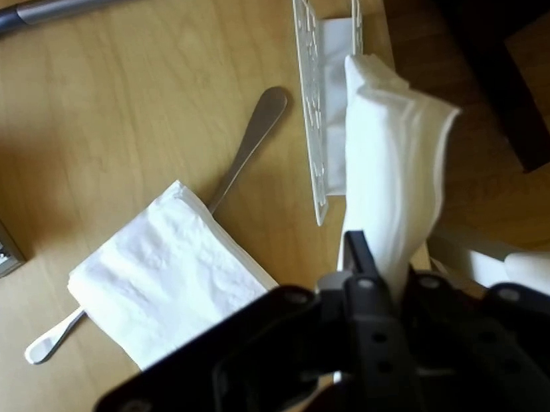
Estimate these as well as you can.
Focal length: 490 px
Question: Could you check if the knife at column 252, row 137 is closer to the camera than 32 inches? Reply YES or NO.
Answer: YES

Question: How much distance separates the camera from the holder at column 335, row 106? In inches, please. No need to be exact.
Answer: From the viewpoint of this photo, the holder at column 335, row 106 is 17 inches away.

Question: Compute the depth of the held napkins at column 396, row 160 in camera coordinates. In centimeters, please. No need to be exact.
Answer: In this image, the depth of the held napkins at column 396, row 160 is roughly 15 centimeters.

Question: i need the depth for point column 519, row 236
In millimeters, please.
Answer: Point column 519, row 236 lies at roughly 1168 millimeters from the camera.

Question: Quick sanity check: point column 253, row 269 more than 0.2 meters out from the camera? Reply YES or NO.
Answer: YES

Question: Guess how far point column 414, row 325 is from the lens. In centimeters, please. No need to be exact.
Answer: The distance from the camera to point column 414, row 325 is 12 centimeters.

